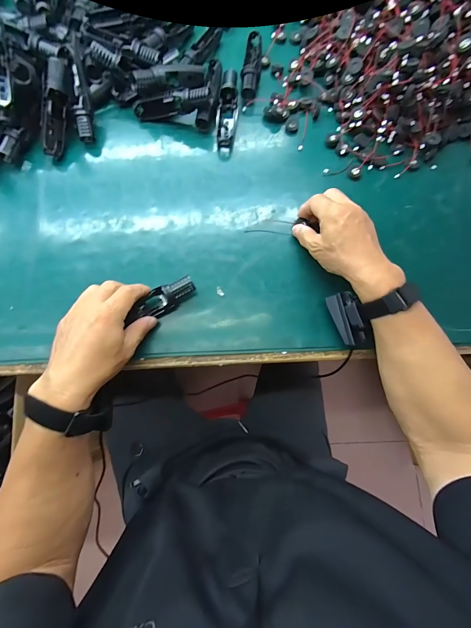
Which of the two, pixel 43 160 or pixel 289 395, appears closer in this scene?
pixel 43 160

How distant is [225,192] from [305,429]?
0.462m

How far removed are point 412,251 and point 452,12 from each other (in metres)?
0.311

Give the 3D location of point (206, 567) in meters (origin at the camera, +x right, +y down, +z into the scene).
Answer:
(-0.024, 0.209, 0.238)

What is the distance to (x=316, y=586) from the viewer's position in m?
0.200

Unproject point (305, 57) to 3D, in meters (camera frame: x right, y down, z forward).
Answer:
(0.115, -0.422, 0.475)

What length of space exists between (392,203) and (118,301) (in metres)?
0.413

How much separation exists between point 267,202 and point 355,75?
9.24 inches

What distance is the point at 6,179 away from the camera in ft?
1.440

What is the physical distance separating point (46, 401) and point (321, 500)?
0.931ft

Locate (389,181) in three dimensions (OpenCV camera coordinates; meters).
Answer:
(0.236, -0.203, 0.443)

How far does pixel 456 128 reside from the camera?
45.7 cm

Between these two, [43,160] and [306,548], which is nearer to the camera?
[306,548]

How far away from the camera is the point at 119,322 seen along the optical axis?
0.315 m

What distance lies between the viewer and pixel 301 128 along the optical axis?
46.0cm

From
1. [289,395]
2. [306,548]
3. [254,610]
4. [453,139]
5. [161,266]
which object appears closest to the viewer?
[254,610]

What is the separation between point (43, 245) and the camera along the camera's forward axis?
0.402 metres

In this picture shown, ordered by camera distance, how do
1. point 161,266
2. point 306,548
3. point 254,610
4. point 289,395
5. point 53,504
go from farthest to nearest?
point 289,395
point 161,266
point 53,504
point 306,548
point 254,610

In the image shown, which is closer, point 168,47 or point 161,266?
point 161,266

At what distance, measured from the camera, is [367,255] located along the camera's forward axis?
33.8 centimetres

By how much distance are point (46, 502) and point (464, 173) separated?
69.1cm

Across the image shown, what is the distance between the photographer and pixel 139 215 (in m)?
0.424

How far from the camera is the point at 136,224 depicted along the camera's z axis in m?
0.422
